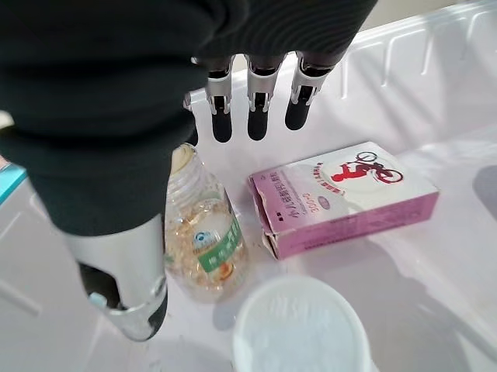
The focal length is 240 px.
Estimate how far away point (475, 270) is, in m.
0.125
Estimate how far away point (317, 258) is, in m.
0.159
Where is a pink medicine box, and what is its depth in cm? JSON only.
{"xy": [341, 198], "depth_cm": 16.5}
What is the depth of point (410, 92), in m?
0.189
